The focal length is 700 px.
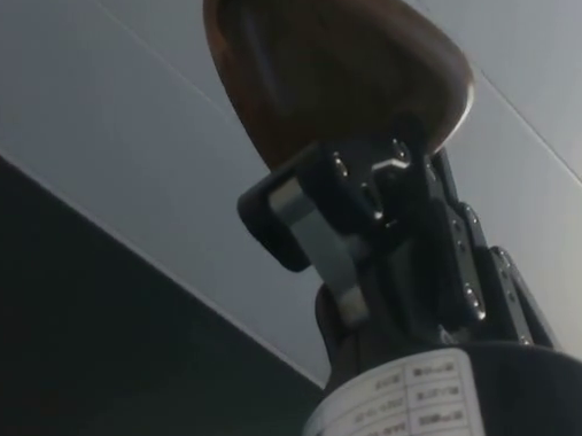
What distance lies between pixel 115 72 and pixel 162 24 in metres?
0.135

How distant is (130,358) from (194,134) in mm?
507

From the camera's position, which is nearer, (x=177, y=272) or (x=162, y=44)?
(x=162, y=44)

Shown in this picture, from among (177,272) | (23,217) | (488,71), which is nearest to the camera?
(488,71)

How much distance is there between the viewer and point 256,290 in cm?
168.6

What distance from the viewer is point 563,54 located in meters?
1.277

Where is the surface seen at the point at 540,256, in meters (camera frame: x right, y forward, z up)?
(0.561, 1.557, -0.087)

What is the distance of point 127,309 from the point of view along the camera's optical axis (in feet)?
5.105

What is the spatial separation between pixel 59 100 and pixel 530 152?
3.067ft

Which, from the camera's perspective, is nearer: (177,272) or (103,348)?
(103,348)

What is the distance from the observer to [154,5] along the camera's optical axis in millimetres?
1300

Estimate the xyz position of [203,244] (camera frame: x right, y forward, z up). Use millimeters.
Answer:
(-199, 1600, -62)

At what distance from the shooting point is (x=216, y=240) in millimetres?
1595

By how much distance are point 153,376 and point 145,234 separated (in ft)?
1.042

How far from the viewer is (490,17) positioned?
124.2 cm

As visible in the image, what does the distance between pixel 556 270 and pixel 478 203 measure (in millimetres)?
277

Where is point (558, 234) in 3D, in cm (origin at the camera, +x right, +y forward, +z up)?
(58.7, 151.9, -3.7)

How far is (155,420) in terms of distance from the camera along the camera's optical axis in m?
1.532

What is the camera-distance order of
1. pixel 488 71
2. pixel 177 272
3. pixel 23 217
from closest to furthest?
pixel 488 71, pixel 23 217, pixel 177 272

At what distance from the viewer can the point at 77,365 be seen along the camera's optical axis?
1.442 meters

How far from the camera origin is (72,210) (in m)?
1.528

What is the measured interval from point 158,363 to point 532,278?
2.867 ft

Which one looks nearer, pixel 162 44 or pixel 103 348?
pixel 162 44
